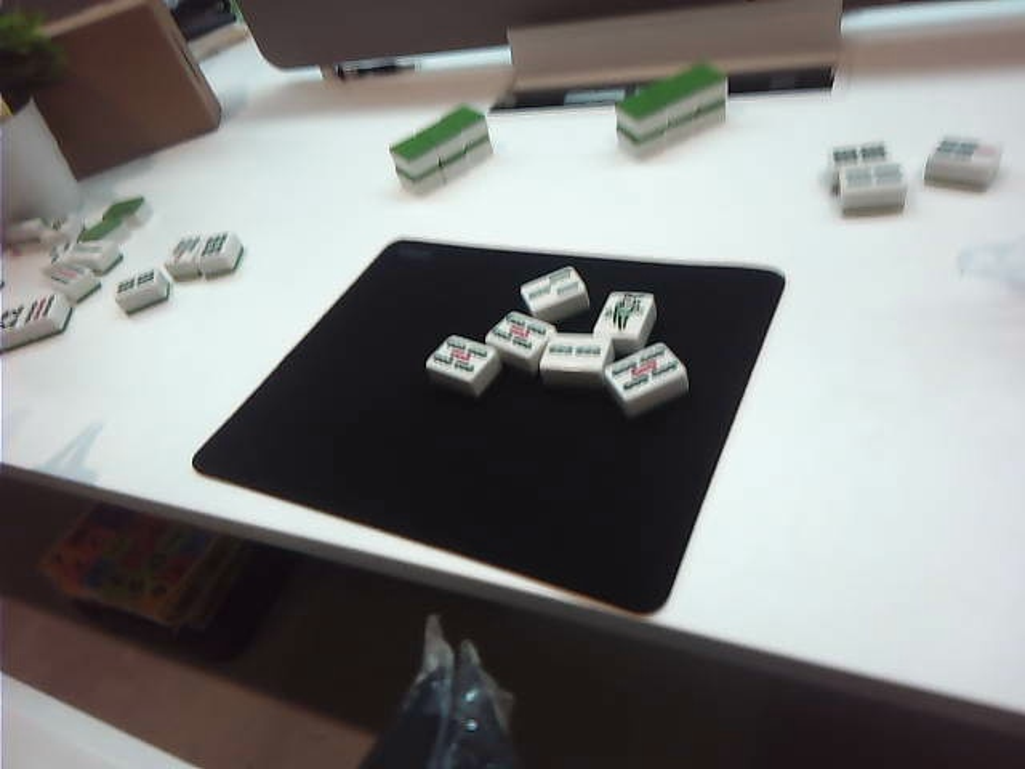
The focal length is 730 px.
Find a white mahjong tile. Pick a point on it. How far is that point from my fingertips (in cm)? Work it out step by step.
Where the fingertips would meet: at (453, 665), depth: about 9.6 cm
White mahjong tile: at (649, 377), depth: about 45.8 cm
Forward = object depth - fingertip depth = 45.8 - 9.6 = 36.2 cm
Right of the fingertips: about 8.9 cm
Down from the fingertips: about -4.0 cm
Straight-line distance = sqrt(forward^2 + right^2 + down^2) = sqrt(36.2^2 + 8.9^2 + (-4.0)^2) = 37.5 cm
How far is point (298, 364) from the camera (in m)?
0.59
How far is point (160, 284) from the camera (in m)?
0.72
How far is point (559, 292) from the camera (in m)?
0.54
